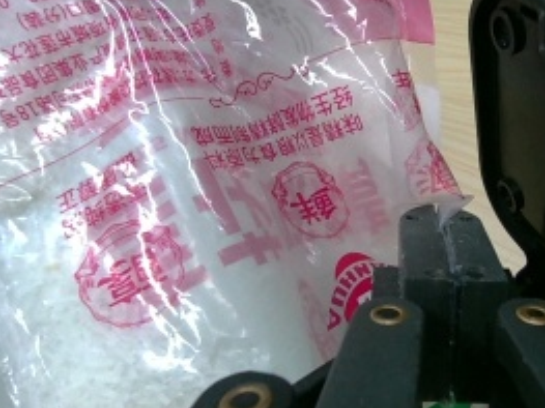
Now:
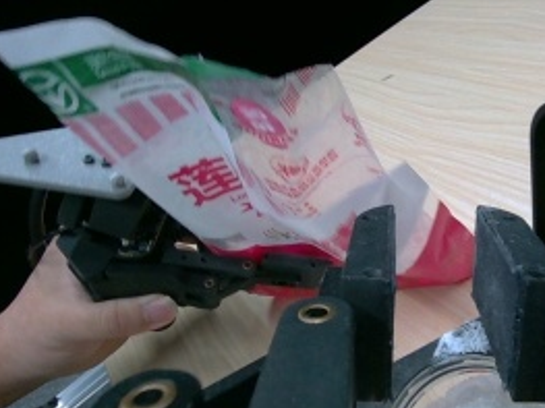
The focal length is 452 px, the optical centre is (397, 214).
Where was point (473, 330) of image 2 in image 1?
hidden
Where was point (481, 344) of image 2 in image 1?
hidden
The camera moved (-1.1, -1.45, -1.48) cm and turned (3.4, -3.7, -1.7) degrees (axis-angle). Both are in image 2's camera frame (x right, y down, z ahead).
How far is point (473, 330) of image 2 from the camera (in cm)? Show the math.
Match in image 1: hidden, so can't triangulate
Depth by eye ~ 15.9 cm
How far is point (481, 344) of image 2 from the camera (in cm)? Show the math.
Match in image 1: hidden, so can't triangulate
Depth by eye ~ 15.5 cm
